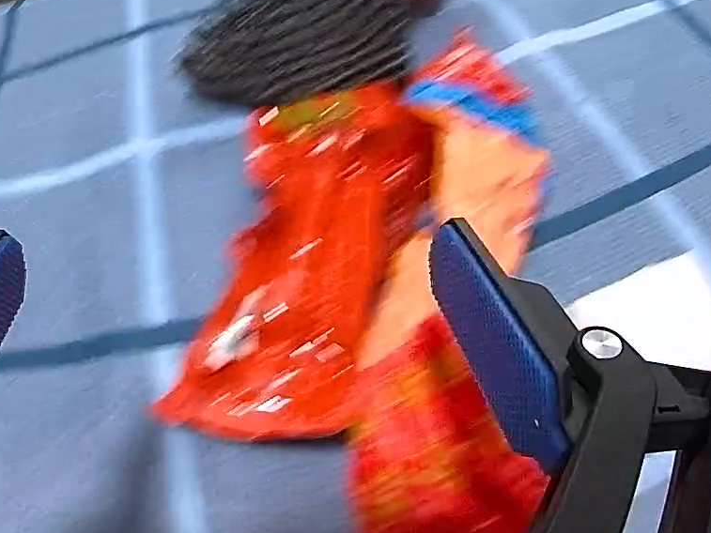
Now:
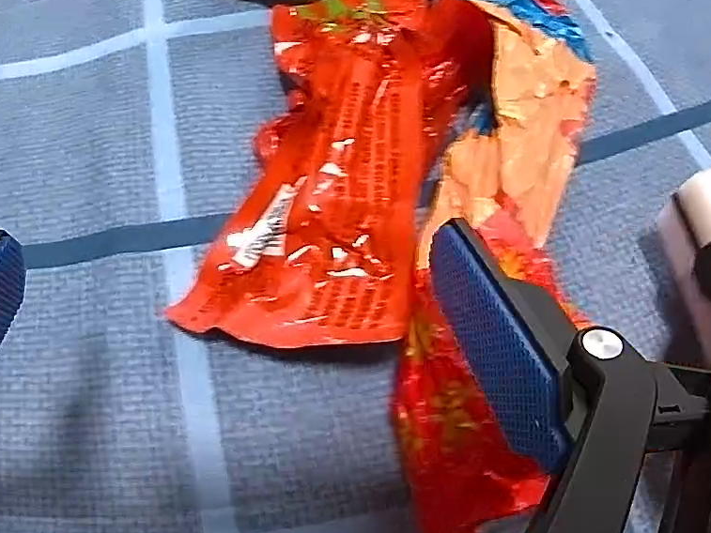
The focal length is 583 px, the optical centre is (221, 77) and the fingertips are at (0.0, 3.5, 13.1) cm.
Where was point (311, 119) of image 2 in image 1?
[282, 224]
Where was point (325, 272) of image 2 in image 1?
[294, 365]
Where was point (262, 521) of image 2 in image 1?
out of view
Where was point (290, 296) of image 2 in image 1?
[262, 388]
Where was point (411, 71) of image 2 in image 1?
[373, 172]
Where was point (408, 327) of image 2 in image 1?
[367, 409]
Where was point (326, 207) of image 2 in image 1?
[295, 305]
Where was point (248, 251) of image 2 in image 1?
[225, 349]
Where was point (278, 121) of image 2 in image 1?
[253, 226]
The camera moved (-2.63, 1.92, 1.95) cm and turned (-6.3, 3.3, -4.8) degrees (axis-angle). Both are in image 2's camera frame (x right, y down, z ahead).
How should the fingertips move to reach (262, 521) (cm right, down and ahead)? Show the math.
Same point in image 1: out of view, so can't triangulate
Depth by eye: about 12.1 cm
Right of the camera: about 1.1 cm
Down from the camera: about 11.8 cm
From the fingertips = (right, down, depth) - fingertips = (1.1, 11.8, 12.1) - (0.0, 3.5, 13.1) = (1.1, 8.3, -1.0) cm
If I closed now, would that point be between the fingertips? no
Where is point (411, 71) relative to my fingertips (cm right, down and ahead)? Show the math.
Same point in image 1: (373, 172)
Lens distortion: small
Corrected for the turn = (373, 172) rotated by (6.3, -3.3, 4.8) degrees = (330, 117)
Parallax in x = 330 - 411 = -81 px
Pixels from centre = 330 - 221 = 109 px
Depth = (focal length * move right - pixels from centre * move ahead) / parallax = (583 * (-2.63) - 109 * 1.95) / (-81) = (-1533.29 - 212.55) / (-81) = -1745.84 / (-81) = 21.6 cm
Right of the camera: about 7.3 cm
Down from the camera: about -0.2 cm
From the fingertips = (right, down, depth) - fingertips = (7.3, -0.2, 21.6) - (0.0, 3.5, 13.1) = (7.3, -3.7, 8.5) cm
If I closed now, would that point be between the fingertips? no
